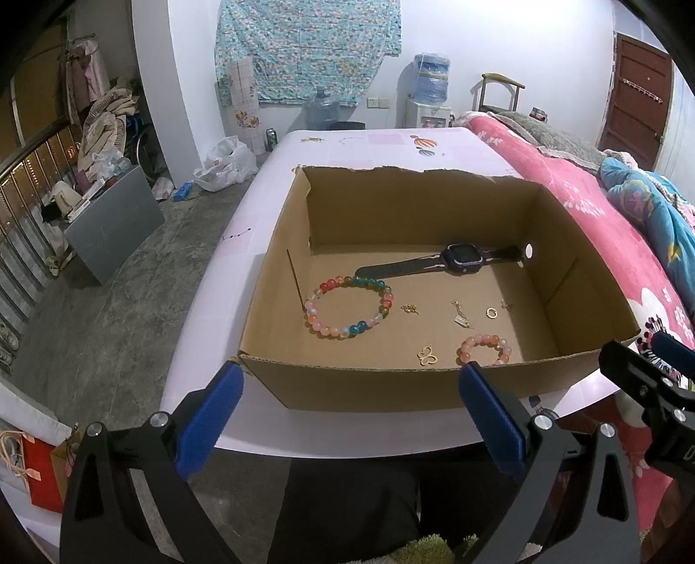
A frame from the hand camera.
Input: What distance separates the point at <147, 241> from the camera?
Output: 1133 mm
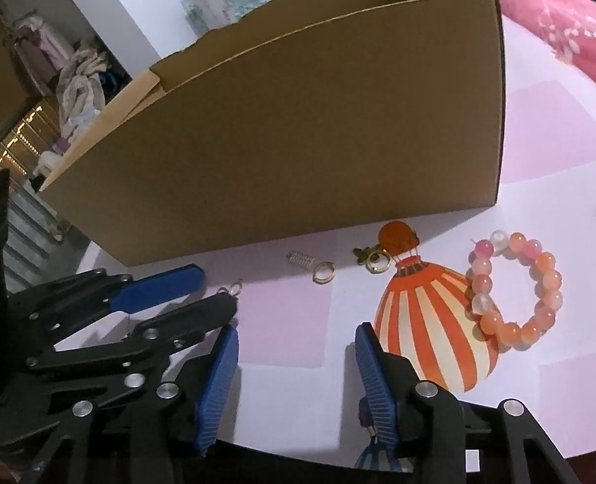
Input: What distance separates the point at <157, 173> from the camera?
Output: 142 mm
